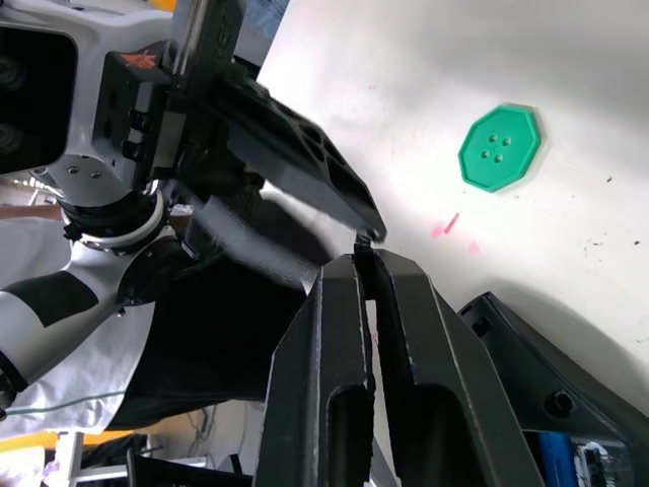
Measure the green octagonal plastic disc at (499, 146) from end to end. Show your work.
Physical size ≈ 4.7 cm
Edges: (479, 188), (520, 105)
Apparent size = √((520 - 479)² + (188 - 105)²) = 93 px
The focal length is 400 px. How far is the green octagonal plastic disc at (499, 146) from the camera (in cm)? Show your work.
Distance from the camera = focal length · physical size / apparent size = 400 · 4.7 / 93 = 20.2 cm
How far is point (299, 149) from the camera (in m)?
0.120
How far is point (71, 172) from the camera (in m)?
0.217
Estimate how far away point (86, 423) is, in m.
0.640
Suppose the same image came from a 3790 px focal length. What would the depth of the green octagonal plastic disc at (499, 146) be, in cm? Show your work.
Distance from the camera = focal length · physical size / apparent size = 3790 · 4.7 / 93 = 191.5 cm
